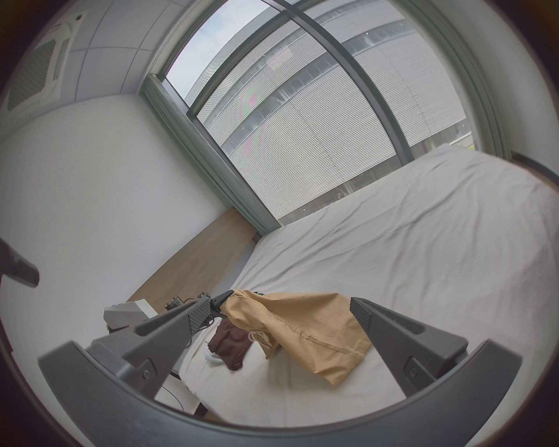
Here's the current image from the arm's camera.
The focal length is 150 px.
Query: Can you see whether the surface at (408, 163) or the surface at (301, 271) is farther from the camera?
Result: The surface at (408, 163) is deeper.
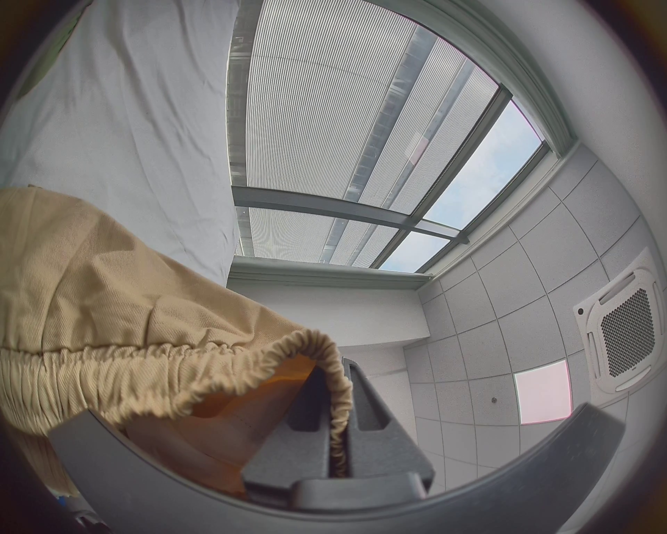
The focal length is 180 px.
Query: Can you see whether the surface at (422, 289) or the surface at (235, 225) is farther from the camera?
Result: The surface at (422, 289) is deeper.
